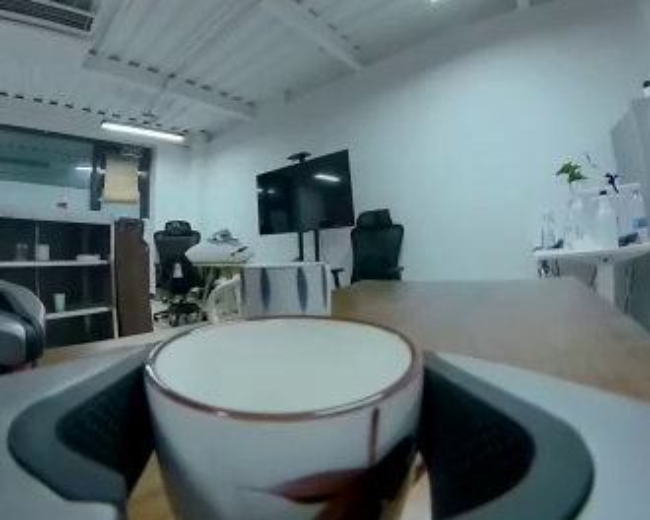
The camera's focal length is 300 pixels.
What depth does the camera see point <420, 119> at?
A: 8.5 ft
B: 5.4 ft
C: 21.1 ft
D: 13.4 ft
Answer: A
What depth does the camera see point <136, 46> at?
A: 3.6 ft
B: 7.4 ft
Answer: B
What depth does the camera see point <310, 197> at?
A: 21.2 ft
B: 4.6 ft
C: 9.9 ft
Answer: C
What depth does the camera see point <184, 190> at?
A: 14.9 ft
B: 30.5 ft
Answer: A
